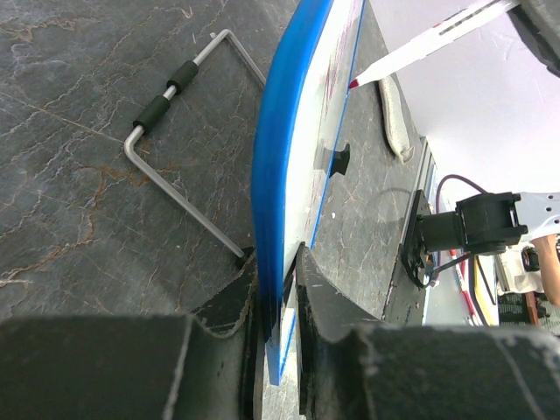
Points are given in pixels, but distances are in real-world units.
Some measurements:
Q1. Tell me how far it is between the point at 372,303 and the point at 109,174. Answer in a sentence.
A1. It comes to 32.4 centimeters.

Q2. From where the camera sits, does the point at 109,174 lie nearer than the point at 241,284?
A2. nope

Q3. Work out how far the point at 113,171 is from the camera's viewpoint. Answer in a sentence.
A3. I'd say 17.9 centimeters.

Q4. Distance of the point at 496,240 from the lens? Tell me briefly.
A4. Around 47.8 centimeters.

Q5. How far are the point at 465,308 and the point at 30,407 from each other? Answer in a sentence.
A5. It comes to 92.0 centimeters.

